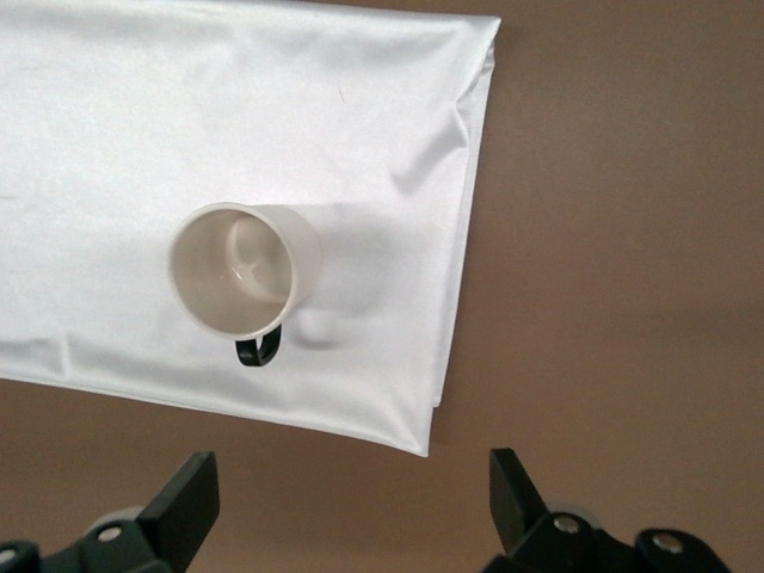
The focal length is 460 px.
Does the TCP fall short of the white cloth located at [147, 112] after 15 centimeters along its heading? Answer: yes
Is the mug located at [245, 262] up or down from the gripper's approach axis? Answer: up
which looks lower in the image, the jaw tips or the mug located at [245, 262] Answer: the jaw tips
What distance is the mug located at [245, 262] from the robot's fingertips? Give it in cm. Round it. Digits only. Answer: 27
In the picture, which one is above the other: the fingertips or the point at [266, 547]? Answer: the fingertips
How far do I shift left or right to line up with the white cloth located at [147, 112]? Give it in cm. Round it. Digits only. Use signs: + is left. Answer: 19
